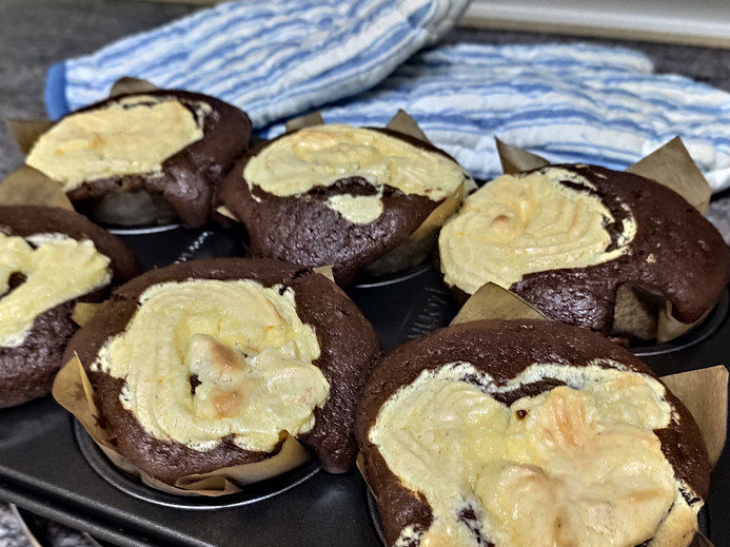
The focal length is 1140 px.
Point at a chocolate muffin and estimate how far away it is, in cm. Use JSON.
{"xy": [527, 468], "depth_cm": 29.4}
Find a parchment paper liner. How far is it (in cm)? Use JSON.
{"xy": [711, 434], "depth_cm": 32.1}
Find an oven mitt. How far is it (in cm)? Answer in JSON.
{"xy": [558, 106], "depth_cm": 48.3}
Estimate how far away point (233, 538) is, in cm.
32.2
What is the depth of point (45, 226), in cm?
40.4
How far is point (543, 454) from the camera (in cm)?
29.9
